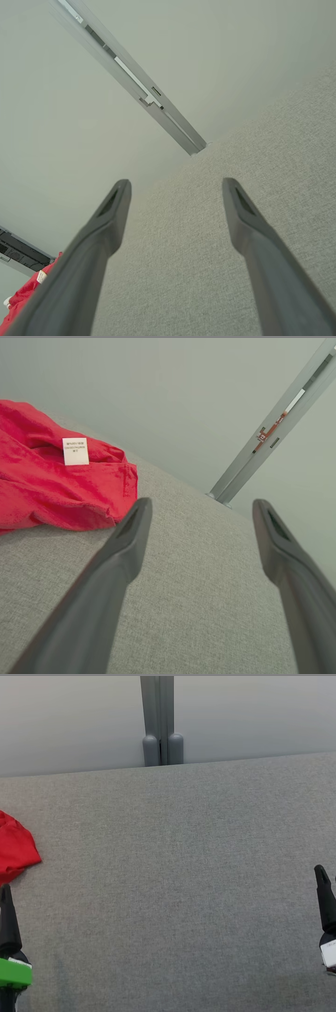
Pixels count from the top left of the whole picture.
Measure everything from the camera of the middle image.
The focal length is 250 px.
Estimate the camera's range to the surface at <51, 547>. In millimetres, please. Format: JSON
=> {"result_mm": 238}
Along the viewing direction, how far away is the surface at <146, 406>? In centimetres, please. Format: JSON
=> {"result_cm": 68.1}
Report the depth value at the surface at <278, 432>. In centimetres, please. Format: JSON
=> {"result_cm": 66.5}
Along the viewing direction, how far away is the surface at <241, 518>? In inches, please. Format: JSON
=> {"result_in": 19.5}
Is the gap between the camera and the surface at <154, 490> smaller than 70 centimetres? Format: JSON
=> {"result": true}
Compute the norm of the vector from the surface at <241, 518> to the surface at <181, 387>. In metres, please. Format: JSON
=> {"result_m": 0.383}
